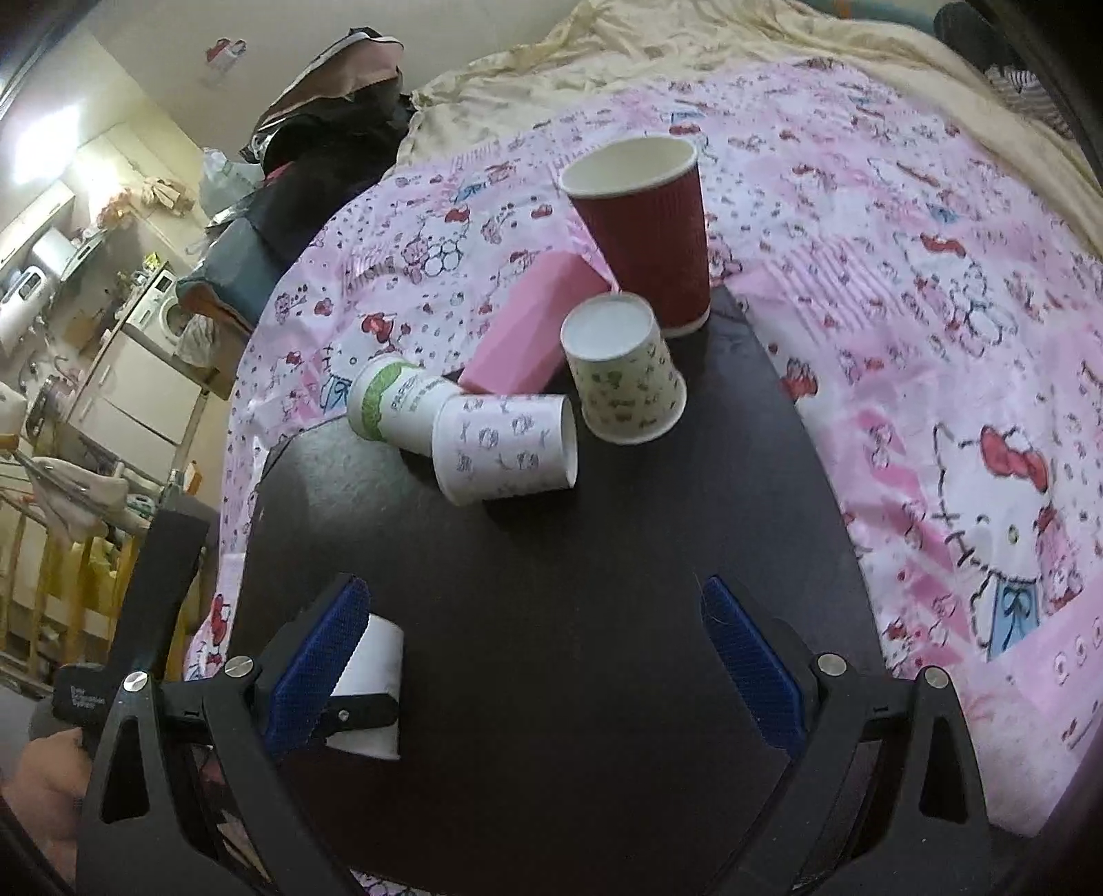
max dimension of the small speckled cup near [629, 384] (mm): 91
